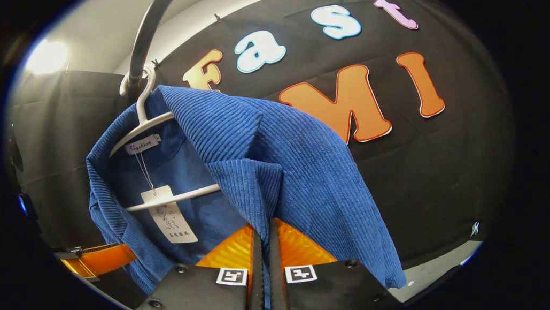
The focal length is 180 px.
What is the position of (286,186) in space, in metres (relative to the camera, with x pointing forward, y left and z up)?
(0.156, -0.011, -0.033)

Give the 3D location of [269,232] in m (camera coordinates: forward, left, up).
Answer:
(0.120, 0.003, -0.067)

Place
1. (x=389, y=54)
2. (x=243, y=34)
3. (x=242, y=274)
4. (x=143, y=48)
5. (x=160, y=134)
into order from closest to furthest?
(x=242, y=274) → (x=143, y=48) → (x=160, y=134) → (x=389, y=54) → (x=243, y=34)

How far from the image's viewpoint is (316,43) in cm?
57.1

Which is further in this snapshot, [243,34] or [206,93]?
[243,34]

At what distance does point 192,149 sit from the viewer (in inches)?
6.57

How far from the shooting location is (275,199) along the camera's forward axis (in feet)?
0.502

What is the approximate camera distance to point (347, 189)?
0.147m

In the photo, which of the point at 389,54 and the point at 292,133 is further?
the point at 389,54

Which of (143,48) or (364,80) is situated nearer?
(143,48)

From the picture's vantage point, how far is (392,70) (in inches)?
19.25

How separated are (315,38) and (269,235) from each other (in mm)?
804

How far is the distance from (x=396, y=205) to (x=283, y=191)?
2.407 feet

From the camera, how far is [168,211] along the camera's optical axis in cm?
17.6

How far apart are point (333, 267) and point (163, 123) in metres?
0.213

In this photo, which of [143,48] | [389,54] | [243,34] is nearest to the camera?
[143,48]

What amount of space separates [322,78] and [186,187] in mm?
648

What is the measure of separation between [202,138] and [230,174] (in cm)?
4.0

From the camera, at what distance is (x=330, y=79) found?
0.592 meters

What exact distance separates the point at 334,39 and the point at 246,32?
45.6cm

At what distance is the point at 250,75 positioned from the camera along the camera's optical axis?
0.701m

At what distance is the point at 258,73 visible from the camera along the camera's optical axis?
0.686m

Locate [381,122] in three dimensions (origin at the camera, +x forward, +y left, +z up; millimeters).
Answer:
(562, -417, 136)
